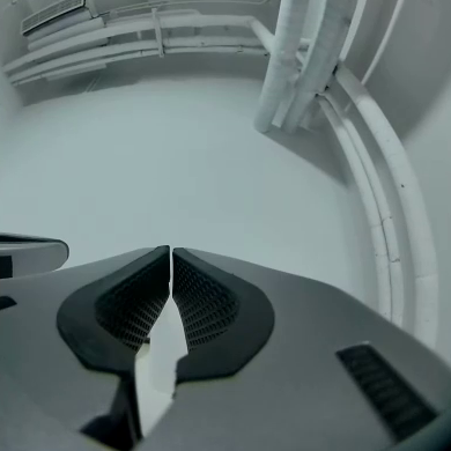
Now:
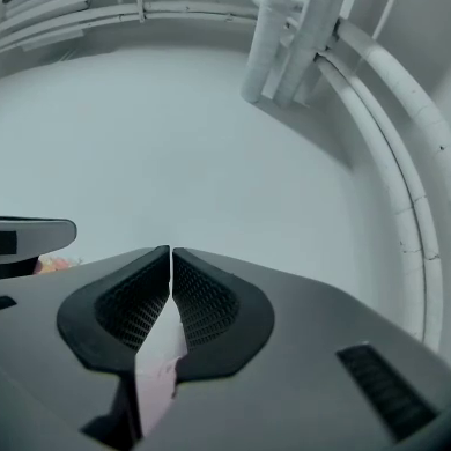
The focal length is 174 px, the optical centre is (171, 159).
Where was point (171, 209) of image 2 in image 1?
[207, 228]
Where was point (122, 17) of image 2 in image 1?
[142, 53]
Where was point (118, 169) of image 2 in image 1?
[163, 198]
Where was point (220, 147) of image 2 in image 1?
[239, 176]
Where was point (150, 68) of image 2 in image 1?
[174, 102]
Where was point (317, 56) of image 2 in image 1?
[317, 95]
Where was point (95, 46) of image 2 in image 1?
[117, 77]
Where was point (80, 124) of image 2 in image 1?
[122, 159]
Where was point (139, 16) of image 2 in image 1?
[158, 52]
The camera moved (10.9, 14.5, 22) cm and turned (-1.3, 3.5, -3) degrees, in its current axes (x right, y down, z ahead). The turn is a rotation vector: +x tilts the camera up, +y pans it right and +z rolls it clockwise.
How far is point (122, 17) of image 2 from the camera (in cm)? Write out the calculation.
In image 1: (142, 53)
Lens distortion: too large to triangulate
Depth by eye ~ 115.5 cm
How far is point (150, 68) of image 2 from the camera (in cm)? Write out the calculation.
In image 1: (174, 102)
Lens distortion: too large to triangulate
Depth by eye ~ 113.6 cm
